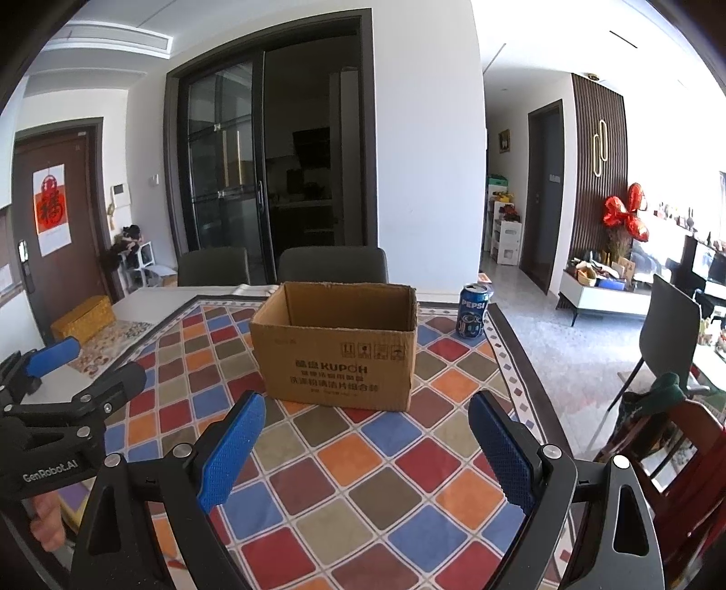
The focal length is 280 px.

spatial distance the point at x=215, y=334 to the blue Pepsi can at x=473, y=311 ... 23.7 inches.
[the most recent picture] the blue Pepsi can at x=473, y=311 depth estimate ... 21.5 inches.
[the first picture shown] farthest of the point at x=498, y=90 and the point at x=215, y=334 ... The point at x=498, y=90.
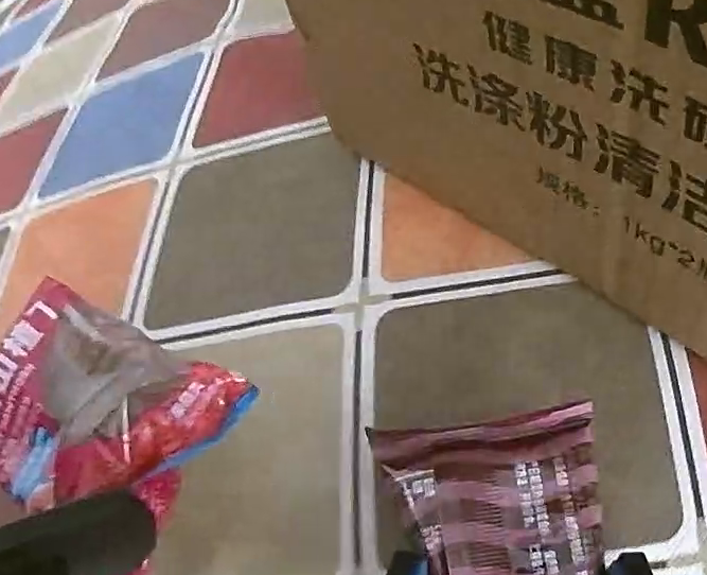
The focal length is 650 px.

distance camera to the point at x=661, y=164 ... 3.9 inches.
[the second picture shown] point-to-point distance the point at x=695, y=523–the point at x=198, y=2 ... 12.5 inches.
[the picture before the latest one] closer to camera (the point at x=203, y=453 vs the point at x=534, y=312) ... The point at x=203, y=453.
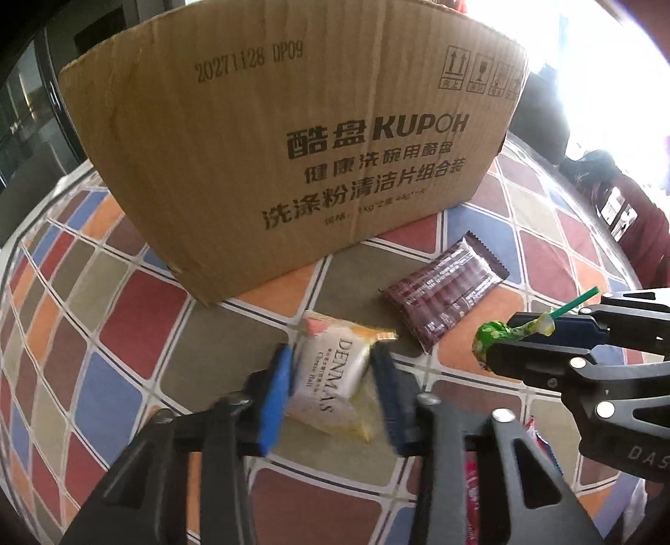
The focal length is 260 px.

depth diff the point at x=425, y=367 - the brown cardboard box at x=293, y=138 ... 2.0 inches.
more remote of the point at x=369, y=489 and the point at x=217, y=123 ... The point at x=369, y=489.
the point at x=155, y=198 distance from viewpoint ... 2.8 inches.
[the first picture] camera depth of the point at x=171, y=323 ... 26.6 inches.
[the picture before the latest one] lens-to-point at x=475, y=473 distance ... 4.7 inches.
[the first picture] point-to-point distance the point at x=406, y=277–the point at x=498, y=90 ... 124.6 inches.
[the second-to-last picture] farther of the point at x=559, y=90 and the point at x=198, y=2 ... The point at x=198, y=2.
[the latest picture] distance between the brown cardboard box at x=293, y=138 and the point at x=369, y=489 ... 6.3 inches.
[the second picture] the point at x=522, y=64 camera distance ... 4.3 inches.
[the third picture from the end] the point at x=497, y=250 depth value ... 133.0 inches.
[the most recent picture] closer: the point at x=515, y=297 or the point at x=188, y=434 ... The point at x=188, y=434.
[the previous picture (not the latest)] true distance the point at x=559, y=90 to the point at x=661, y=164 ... 0.9 inches.
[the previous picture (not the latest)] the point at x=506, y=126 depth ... 5.0 inches.
